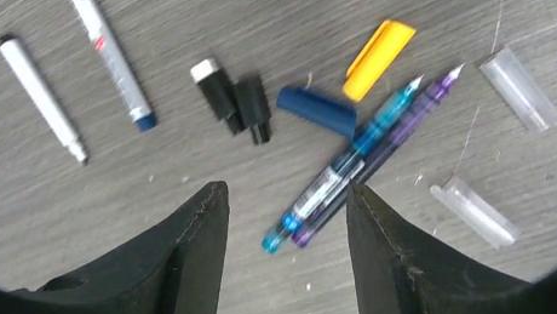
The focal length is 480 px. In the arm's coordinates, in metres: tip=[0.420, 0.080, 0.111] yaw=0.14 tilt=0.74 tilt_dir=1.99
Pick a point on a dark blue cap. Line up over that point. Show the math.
Dark blue cap: at (316, 108)
Going straight down, the gripper lands at: (331, 136)
Offset right in the picture ≈ -0.006 m
Offset up in the picture ≈ 0.015 m
Picture right, in the arm's axes = (cos(yaw), sin(yaw)) = (cos(0.14), sin(0.14)) = (0.990, 0.140)
Picture up, in the arm's axes = (-sin(yaw), cos(yaw)) = (-0.140, 0.990)
Move = offset right × picture right + offset up × picture up = -0.006 × (0.990, 0.140) + 0.015 × (-0.140, 0.990) = (-0.008, 0.014) m
New position = tip + move = (0.420, 0.080) + (-0.008, 0.014) = (0.412, 0.094) m
Length of the move = √((-0.008)² + 0.014²) = 0.016 m
Lined up before moving (within 0.02 m)? 0.016 < 0.02, so yes
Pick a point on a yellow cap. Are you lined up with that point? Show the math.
Yellow cap: at (391, 36)
Going straight down, the gripper lands at: (331, 136)
Offset right in the picture ≈ 0.028 m
Offset up in the picture ≈ 0.050 m
Picture right, in the arm's axes = (cos(yaw), sin(yaw)) = (cos(0.14), sin(0.14)) = (0.990, 0.140)
Picture up, in the arm's axes = (-sin(yaw), cos(yaw)) = (-0.140, 0.990)
Move = offset right × picture right + offset up × picture up = 0.028 × (0.990, 0.140) + 0.050 × (-0.140, 0.990) = (0.021, 0.053) m
New position = tip + move = (0.420, 0.080) + (0.021, 0.053) = (0.441, 0.133) m
Length of the move = √(0.021² + 0.053²) = 0.057 m
Lined up (within 0.02 m)? 0.057 ≥ 0.02, so no
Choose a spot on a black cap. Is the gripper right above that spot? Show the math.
Black cap: at (250, 90)
Going straight down, the gripper lands at: (331, 136)
Offset right in the picture ≈ -0.038 m
Offset up in the picture ≈ 0.024 m
Picture right, in the arm's axes = (cos(yaw), sin(yaw)) = (cos(0.14), sin(0.14)) = (0.990, 0.140)
Picture up, in the arm's axes = (-sin(yaw), cos(yaw)) = (-0.140, 0.990)
Move = offset right × picture right + offset up × picture up = -0.038 × (0.990, 0.140) + 0.024 × (-0.140, 0.990) = (-0.041, 0.018) m
New position = tip + move = (0.420, 0.080) + (-0.041, 0.018) = (0.379, 0.098) m
Length of the move = √((-0.041)² + 0.018²) = 0.045 m
Lined up (within 0.02 m)? 0.045 ≥ 0.02, so no
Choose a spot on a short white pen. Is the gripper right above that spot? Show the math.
Short white pen: at (12, 51)
Going straight down, the gripper lands at: (331, 136)
Offset right in the picture ≈ -0.180 m
Offset up in the picture ≈ 0.043 m
Picture right, in the arm's axes = (cos(yaw), sin(yaw)) = (cos(0.14), sin(0.14)) = (0.990, 0.140)
Picture up, in the arm's axes = (-sin(yaw), cos(yaw)) = (-0.140, 0.990)
Move = offset right × picture right + offset up × picture up = -0.180 × (0.990, 0.140) + 0.043 × (-0.140, 0.990) = (-0.184, 0.017) m
New position = tip + move = (0.420, 0.080) + (-0.184, 0.017) = (0.236, 0.097) m
Length of the move = √((-0.184)² + 0.017²) = 0.185 m
Lined up (within 0.02 m)? 0.185 ≥ 0.02, so no
